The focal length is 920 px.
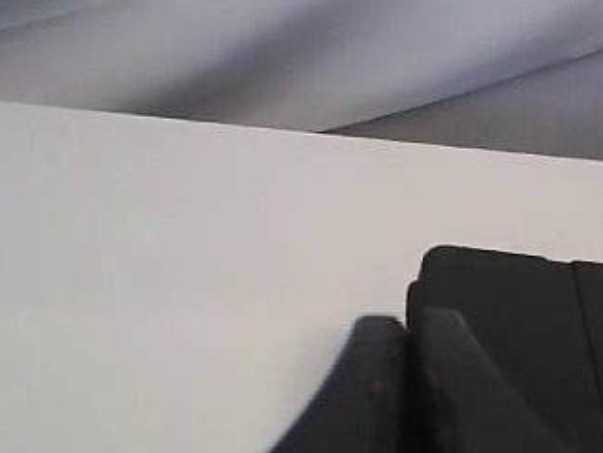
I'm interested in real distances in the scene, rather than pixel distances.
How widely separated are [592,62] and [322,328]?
56.2 cm

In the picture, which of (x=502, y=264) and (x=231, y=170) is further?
(x=231, y=170)

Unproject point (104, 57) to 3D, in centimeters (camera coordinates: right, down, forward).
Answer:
(-19.8, -17.2, 95.6)

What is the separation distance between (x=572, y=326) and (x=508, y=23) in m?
0.58

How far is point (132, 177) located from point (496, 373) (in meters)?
0.54

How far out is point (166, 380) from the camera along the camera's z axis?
44.5 centimetres

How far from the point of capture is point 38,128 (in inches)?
26.82

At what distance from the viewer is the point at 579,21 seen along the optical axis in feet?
2.93

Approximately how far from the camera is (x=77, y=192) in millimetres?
601

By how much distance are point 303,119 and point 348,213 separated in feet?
1.29

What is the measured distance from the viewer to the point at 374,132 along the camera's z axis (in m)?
0.98

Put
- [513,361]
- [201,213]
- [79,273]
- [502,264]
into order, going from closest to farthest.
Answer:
[513,361] < [502,264] < [79,273] < [201,213]

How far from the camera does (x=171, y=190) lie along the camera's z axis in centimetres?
61.0

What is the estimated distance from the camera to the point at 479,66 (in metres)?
0.93

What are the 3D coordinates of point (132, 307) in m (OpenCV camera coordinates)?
(-0.087, 0.041, 0.497)

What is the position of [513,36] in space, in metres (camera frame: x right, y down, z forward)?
(0.213, -0.191, 0.908)

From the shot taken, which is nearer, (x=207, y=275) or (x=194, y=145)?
(x=207, y=275)

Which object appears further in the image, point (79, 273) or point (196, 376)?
point (79, 273)

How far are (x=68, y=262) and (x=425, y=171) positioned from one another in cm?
25.4

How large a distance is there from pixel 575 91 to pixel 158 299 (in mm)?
588

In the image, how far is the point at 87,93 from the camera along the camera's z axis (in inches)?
38.47

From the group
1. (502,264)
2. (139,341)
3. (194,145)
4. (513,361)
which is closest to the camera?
(513,361)

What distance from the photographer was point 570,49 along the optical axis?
35.82 inches
